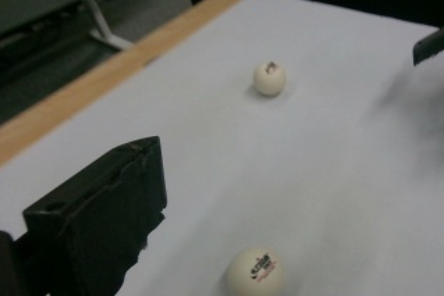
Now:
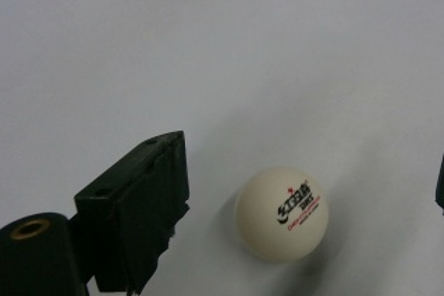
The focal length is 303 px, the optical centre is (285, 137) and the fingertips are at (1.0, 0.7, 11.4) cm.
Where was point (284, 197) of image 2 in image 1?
[254, 263]
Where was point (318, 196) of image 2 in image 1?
[274, 261]
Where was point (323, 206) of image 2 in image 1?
[278, 267]
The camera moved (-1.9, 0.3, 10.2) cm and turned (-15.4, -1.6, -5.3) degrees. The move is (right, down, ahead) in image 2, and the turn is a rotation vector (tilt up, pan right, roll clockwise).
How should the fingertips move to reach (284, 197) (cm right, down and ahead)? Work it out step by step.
Same point in image 1: (254, 263)
Lens distortion: small
Corrected for the turn = (254, 263) rotated by (15.4, 1.6, 5.3) degrees = (257, 172)
Shift in x = 257 − 284 = -27 px
Pixels from centre = 257 − 285 = -28 px
Depth = (focal length × move right − pixels from centre × move ahead) / shift = (303 × (-1.9) − (-28) × 10.2) / (-27) = (-575.7 − (-285.6)) / (-27) = -290.1 / (-27) = 10.7 cm
Right of the camera = (x − centre x) × depth / focal length = (284 − 285) × 10.7 / 303 = 0.0 cm
Down from the camera = (y − centre y) × depth / focal length = (197 − 137) × 10.7 / 303 = 2.1 cm
From the fingertips = (right, down, depth) − fingertips = (0.0, 2.1, 10.7) − (1.0, 0.7, 11.4) = (-1.0, 1.4, -0.7) cm
Between the fingers? maybe
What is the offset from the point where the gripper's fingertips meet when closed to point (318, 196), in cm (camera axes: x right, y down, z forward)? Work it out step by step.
Same point in image 1: (274, 261)
Lens distortion: small
Corrected for the turn = (274, 261) rotated by (15.4, 1.6, 5.3) degrees = (276, 172)
Shift in x = 276 − 318 = -42 px
Pixels from centre = 276 − 285 = -9 px
Depth = (focal length × move right − pixels from centre × move ahead) / shift = (303 × (-1.9) − (-9) × 10.2) / (-42) = (-575.7 − (-91.8)) / (-42) = -483.9 / (-42) = 11.5 cm
Right of the camera = (x − centre x) × depth / focal length = (318 − 285) × 11.5 / 303 = 1.3 cm
Down from the camera = (y − centre y) × depth / focal length = (196 − 137) × 11.5 / 303 = 2.2 cm
From the fingertips = (right, down, depth) − fingertips = (1.3, 2.2, 11.5) − (1.0, 0.7, 11.4) = (0.3, 1.5, 0.1) cm
Between the fingers? maybe
